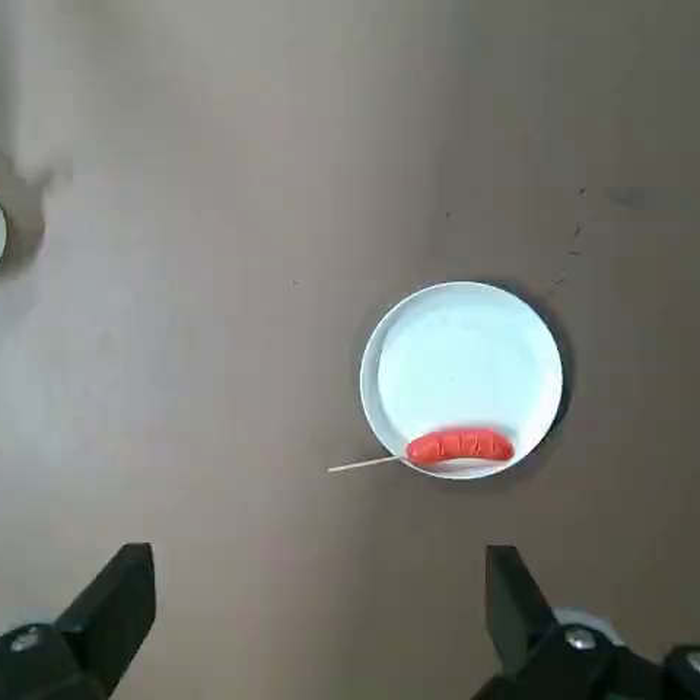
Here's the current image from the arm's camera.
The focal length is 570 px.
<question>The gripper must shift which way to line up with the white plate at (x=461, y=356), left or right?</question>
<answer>right</answer>
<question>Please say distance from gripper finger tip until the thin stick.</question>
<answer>~39.7 centimetres</answer>
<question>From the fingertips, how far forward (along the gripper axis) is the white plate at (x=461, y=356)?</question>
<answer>~37.8 centimetres</answer>
